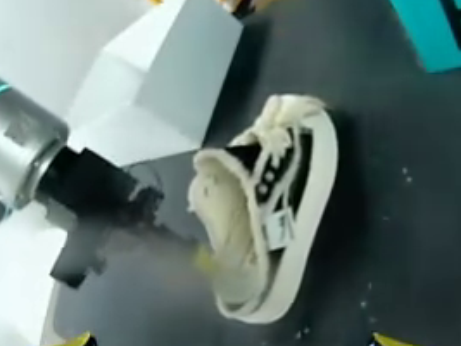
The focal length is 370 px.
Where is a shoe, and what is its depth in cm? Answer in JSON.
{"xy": [258, 194], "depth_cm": 33.5}
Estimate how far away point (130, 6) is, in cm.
182.5
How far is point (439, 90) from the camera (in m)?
0.330
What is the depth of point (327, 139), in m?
0.379
